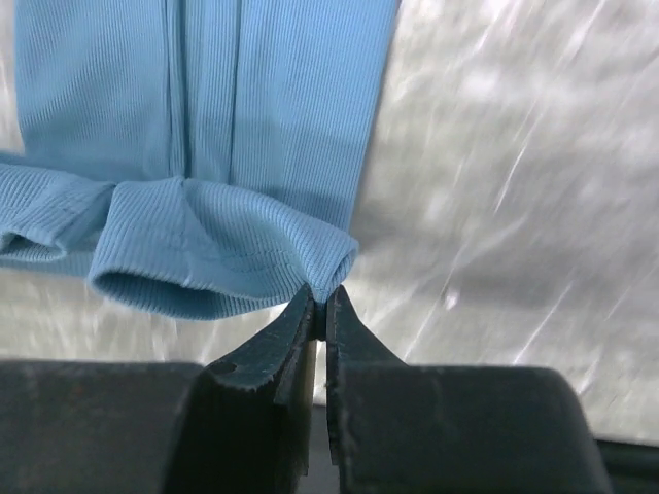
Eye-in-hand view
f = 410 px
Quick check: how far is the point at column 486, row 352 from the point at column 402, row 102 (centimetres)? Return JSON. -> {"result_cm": 13.3}
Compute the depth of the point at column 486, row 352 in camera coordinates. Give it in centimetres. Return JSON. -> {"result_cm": 21.1}
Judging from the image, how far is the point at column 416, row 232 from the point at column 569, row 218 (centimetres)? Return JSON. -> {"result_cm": 7.0}
